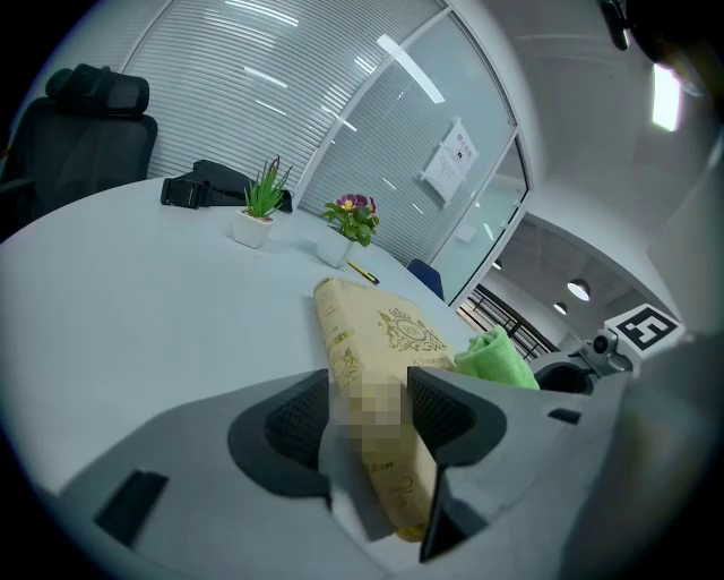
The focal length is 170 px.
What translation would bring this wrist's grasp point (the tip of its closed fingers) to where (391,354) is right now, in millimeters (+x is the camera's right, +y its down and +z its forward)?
(14, -1, 19)

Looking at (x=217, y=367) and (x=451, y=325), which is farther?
(x=451, y=325)

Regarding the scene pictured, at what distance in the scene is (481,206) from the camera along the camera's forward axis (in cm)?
131.7

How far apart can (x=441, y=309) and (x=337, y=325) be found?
1.589 feet

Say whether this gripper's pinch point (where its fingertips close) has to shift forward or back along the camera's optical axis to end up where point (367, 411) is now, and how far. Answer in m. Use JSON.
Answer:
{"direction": "back", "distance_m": 0.022}

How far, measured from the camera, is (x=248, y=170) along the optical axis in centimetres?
53.6

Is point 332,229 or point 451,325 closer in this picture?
point 332,229

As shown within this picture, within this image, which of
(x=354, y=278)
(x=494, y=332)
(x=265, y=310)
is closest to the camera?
(x=494, y=332)

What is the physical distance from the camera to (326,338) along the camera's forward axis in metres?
0.146

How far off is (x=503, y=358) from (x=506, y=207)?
230.7 cm

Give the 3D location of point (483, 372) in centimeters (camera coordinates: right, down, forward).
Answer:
(8.7, 6.2, 10.2)

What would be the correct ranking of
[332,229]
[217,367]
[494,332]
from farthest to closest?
[332,229], [494,332], [217,367]

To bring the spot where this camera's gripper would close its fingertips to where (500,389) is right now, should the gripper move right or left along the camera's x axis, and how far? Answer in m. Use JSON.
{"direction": "right", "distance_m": 0.047}

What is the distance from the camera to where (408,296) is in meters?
0.460

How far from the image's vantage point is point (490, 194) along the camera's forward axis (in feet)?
4.184

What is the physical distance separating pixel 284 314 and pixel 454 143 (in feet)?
4.198

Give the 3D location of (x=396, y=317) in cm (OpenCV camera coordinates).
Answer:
(3.5, 3.3, 18.3)

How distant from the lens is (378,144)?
2.252 ft

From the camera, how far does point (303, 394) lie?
67mm

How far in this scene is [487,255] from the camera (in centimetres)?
182.1

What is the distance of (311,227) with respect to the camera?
1.794 feet

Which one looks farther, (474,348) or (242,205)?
(242,205)

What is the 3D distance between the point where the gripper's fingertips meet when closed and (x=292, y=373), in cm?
6.3

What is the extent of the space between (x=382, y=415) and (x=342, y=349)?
5.5cm

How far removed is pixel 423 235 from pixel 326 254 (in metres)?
0.996

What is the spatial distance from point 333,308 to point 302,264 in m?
0.156

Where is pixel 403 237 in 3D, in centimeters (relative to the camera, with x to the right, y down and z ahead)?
(25.7, -33.2, 108.0)
